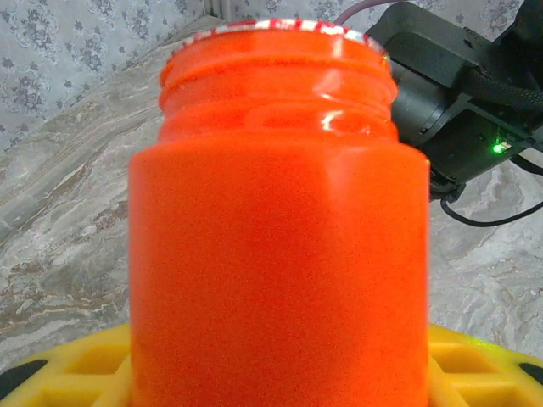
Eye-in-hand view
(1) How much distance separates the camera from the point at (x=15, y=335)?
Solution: 0.307 meters from the camera.
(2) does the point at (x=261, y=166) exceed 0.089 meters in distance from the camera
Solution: no
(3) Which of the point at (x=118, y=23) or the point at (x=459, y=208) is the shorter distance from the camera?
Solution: The point at (x=459, y=208) is nearer the lens.
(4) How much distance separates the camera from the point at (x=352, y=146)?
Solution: It's about 0.047 meters away.
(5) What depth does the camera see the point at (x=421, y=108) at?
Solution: It's about 0.195 meters away.
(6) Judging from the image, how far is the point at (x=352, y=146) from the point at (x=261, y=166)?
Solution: ~0.013 meters
